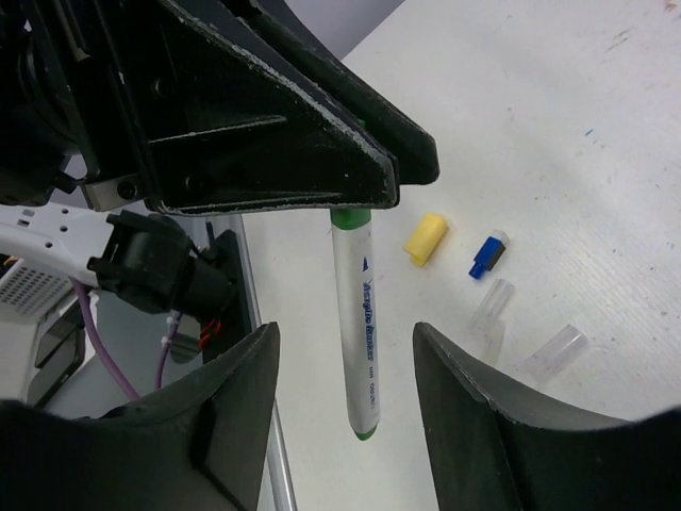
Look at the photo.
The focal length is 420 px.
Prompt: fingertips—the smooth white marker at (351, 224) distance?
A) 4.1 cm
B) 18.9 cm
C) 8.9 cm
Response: A

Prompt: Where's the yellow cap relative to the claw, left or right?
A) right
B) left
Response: A

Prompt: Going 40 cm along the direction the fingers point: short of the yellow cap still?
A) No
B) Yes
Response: A

